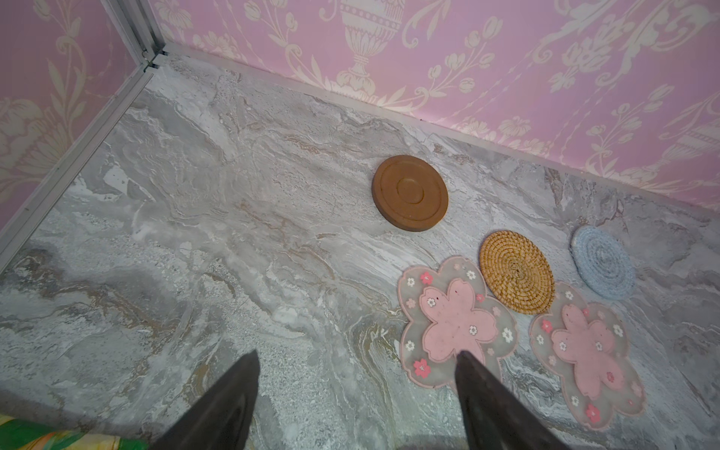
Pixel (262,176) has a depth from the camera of 0.318 m.
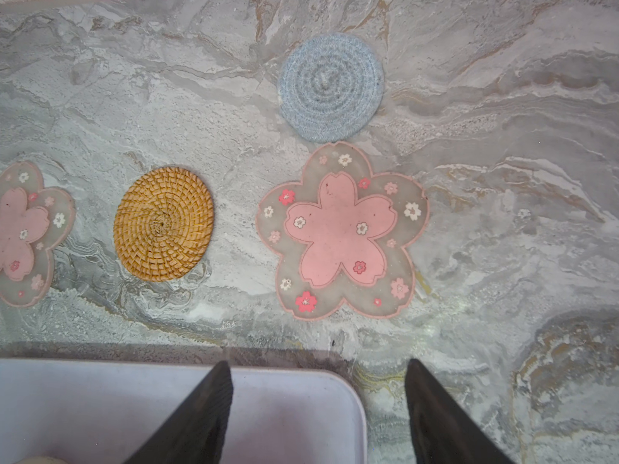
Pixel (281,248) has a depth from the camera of 0.240 m.
